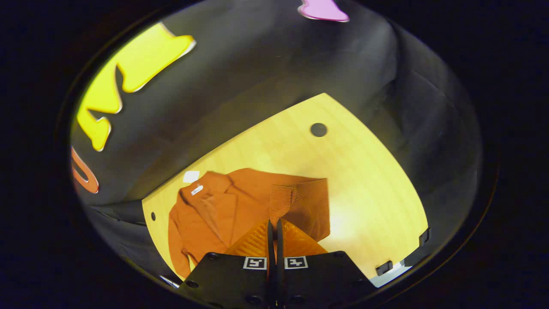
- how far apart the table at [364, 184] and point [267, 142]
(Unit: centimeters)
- Around 31.6 cm.
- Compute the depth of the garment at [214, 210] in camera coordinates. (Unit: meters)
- It's about 0.354 m away.
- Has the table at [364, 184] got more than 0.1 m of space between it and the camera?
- Yes
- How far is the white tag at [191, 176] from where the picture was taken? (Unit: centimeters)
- 45.1 cm.
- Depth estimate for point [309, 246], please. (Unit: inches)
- I'd estimate 3.2 in.
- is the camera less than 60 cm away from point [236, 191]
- Yes
